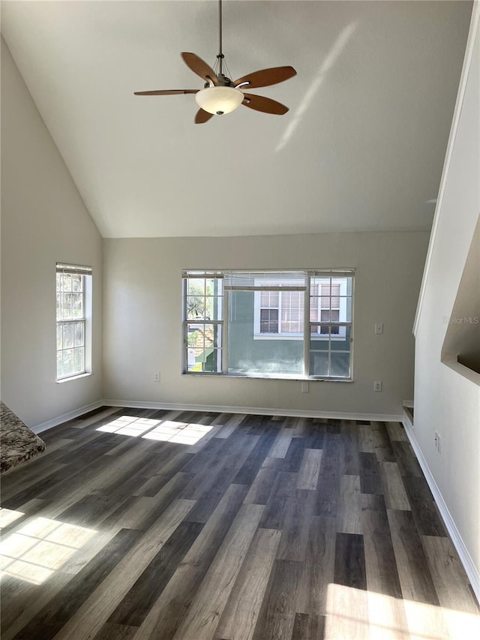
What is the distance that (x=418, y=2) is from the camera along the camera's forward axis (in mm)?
3559

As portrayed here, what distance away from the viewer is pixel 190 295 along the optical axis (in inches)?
257

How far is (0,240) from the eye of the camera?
15.0 feet

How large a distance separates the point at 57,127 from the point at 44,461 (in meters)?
3.31

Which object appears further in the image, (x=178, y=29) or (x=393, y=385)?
(x=393, y=385)

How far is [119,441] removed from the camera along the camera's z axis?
5.07 metres

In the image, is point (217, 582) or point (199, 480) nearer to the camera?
point (217, 582)

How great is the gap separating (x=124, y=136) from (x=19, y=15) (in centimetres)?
131

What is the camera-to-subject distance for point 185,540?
10.0 ft

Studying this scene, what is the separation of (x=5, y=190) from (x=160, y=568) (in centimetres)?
360

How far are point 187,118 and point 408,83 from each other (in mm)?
1983

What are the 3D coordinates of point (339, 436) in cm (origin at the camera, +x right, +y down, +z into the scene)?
(105, 122, 531)

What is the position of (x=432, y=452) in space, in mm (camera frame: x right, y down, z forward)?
(1495, 1032, 3926)

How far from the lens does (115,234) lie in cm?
647

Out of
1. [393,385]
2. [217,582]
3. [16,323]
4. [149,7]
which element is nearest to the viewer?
[217,582]

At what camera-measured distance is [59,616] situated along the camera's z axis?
7.59 ft

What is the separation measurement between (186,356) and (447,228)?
388cm

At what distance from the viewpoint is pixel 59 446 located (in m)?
4.82

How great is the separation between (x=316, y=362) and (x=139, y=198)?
113 inches

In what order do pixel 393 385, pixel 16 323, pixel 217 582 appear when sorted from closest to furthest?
pixel 217 582 < pixel 16 323 < pixel 393 385

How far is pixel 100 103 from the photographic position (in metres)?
4.80

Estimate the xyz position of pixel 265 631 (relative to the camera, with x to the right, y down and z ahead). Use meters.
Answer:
(0.11, 1.38, 2.23)

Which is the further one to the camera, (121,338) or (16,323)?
(121,338)
